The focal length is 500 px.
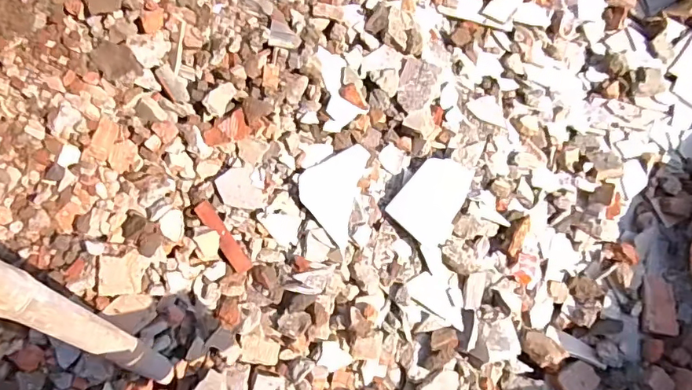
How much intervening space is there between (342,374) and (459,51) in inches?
43.16

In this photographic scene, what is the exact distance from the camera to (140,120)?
113.7 centimetres

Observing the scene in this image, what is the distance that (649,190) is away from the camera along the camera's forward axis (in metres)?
1.930

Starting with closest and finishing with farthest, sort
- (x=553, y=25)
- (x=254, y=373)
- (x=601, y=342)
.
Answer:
(x=254, y=373) → (x=601, y=342) → (x=553, y=25)

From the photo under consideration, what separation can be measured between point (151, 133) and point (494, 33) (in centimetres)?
125.1

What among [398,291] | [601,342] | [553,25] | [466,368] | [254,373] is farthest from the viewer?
[553,25]

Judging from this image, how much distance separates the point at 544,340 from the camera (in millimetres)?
1665

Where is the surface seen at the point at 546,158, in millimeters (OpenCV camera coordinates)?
(701, -129, 1811)

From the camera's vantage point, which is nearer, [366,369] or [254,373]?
[254,373]

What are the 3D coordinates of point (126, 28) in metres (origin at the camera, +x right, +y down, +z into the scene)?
(-0.498, -0.377, 1.094)

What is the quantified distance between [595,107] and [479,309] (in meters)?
0.924

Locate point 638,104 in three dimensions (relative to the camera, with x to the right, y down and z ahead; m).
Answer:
(1.102, -0.345, 1.968)

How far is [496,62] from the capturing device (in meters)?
1.764

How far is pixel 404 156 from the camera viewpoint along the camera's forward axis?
146.2 cm

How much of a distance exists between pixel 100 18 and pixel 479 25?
124.6cm

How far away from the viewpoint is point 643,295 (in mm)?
1799

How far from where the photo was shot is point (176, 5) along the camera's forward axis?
1.156 metres

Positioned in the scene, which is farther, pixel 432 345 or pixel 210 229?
pixel 432 345

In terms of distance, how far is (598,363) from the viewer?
5.699 ft

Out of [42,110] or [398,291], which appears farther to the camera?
[398,291]

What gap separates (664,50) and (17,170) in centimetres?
228.8

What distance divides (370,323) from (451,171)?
500 millimetres

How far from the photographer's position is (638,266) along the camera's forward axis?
1856 millimetres
